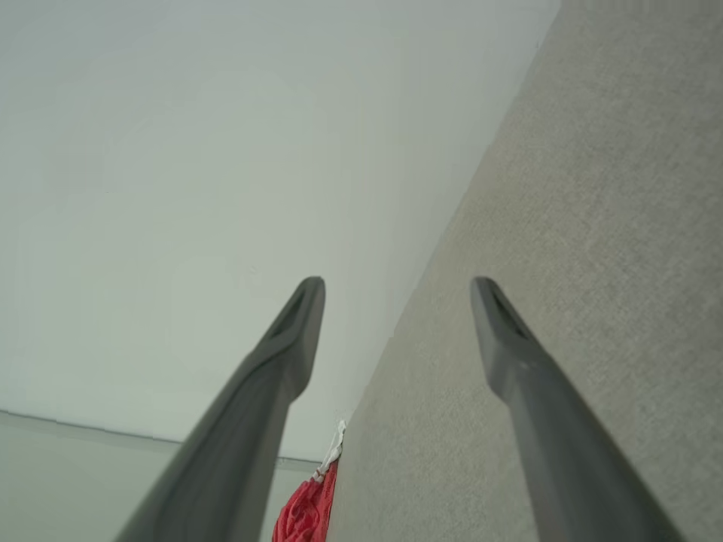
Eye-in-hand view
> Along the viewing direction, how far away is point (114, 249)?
728 millimetres
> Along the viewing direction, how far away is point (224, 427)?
67 millimetres
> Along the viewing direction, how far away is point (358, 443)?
533 millimetres
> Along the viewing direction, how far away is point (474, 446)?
245 millimetres
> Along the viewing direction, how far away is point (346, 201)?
643 millimetres
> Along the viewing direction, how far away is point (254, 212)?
667 millimetres
